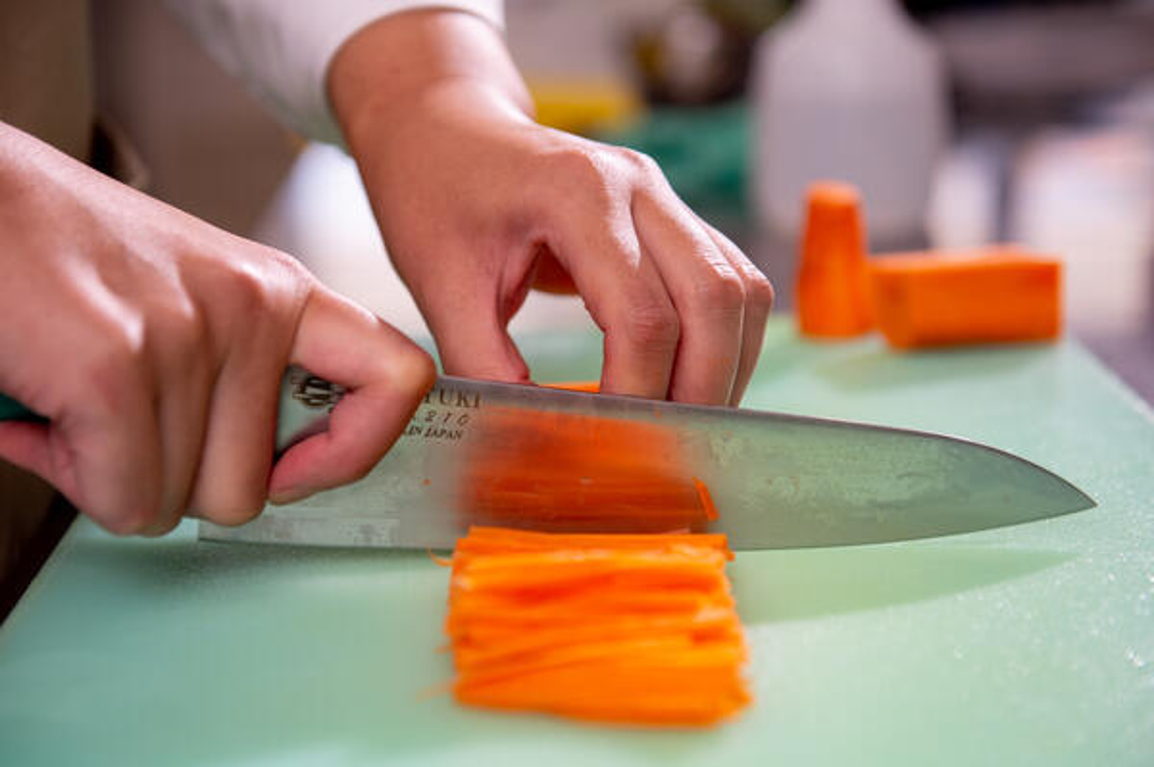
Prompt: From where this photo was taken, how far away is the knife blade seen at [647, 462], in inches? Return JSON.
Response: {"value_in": 16.4}

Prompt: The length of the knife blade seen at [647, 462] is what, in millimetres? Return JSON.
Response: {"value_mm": 205}

